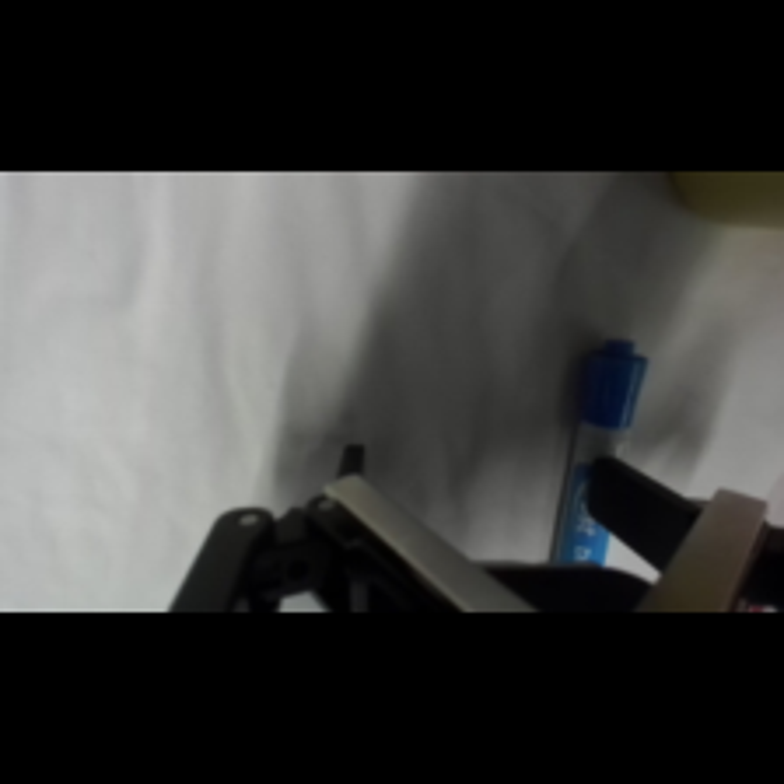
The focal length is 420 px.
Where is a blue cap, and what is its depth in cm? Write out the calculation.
Position in the image: (614, 372)
Edges: (600, 423), (624, 339)
Span in pixels = √((624 − 600)² + (423 − 339)²) = 87 px
True span ≈ 3.0 cm
Distance from the camera = focal length × true span / span in pixels = 420 × 3.0 / 87 = 14.5 cm
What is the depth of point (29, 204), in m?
0.142
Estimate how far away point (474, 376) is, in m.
0.155
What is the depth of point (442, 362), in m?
0.154
